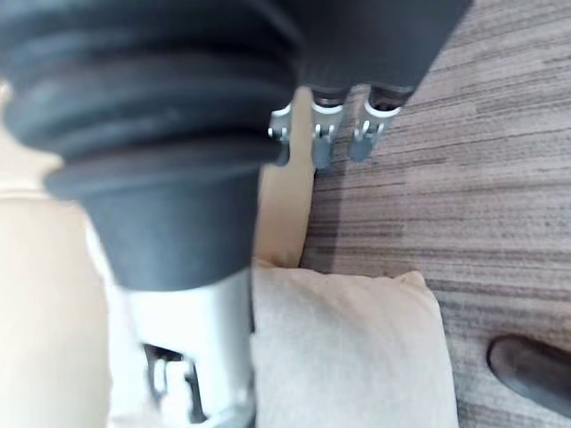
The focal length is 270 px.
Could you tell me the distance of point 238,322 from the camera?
7.4 cm

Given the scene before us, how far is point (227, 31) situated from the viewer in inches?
1.85

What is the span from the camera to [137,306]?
0.071 metres

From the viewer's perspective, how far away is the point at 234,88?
50 mm

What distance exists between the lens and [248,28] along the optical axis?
0.048 m

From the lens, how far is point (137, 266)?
0.065m

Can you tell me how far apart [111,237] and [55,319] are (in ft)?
0.571

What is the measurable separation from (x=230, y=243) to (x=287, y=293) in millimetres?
122

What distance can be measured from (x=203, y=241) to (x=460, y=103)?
0.518 metres

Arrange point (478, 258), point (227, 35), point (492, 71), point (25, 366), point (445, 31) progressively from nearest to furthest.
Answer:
point (227, 35)
point (445, 31)
point (25, 366)
point (478, 258)
point (492, 71)

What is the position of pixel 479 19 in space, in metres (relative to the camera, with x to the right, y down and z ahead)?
(0.351, -0.358, 0.459)

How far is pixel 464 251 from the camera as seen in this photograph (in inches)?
14.10

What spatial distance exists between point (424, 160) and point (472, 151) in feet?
0.209

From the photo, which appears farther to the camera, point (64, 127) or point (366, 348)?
point (366, 348)

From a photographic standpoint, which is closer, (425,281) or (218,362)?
(218,362)

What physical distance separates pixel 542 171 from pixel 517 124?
0.267 ft

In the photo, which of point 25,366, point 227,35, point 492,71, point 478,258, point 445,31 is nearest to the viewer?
point 227,35

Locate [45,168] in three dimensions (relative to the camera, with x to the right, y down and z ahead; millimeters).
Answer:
(-192, -46, 219)

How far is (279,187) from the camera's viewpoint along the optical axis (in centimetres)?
37.8

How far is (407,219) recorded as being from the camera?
0.407 metres

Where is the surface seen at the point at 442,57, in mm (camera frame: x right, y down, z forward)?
(290, -296, 473)

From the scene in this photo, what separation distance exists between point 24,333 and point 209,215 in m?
0.206

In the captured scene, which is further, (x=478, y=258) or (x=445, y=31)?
(x=478, y=258)
